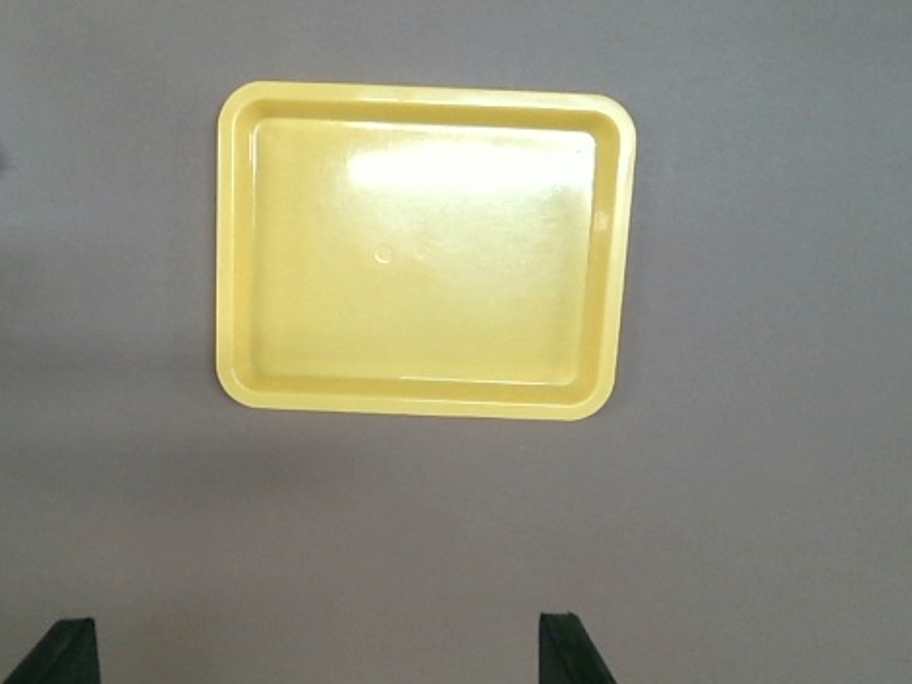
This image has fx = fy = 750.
* **the yellow tray width (real) (centimetres):** 33.2
